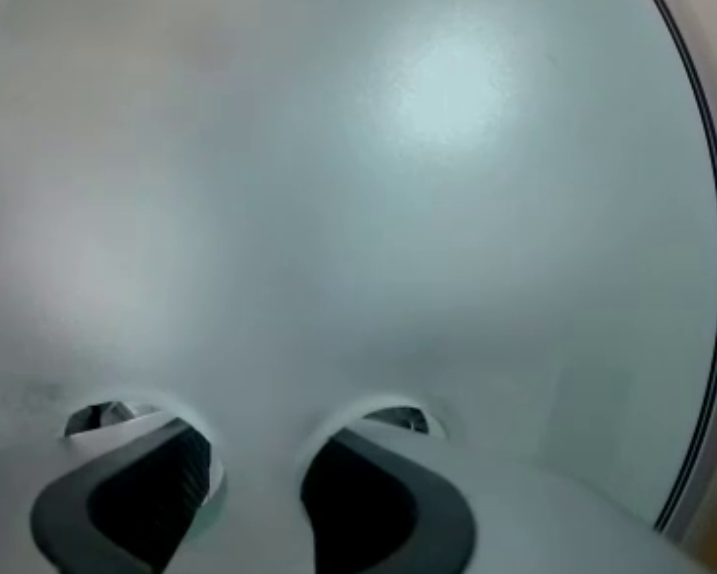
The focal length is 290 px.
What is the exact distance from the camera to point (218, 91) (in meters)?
0.079

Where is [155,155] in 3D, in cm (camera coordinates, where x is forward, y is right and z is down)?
(7.6, -6.4, -4.4)

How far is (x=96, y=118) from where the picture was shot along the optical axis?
6.8cm

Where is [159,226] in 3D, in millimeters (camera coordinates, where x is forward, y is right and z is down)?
(77, -61, -19)

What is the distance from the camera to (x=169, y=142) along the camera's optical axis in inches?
3.01

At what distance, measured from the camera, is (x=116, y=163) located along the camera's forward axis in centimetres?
7.2

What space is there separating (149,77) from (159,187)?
0.044 meters

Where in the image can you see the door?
[379, 130]

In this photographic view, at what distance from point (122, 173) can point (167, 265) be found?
0.037m

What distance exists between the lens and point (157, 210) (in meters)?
0.077

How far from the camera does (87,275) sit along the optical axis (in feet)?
0.231

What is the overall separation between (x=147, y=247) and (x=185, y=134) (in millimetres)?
40

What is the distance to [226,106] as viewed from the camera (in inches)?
3.17

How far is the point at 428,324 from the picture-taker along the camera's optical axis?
9.9 cm
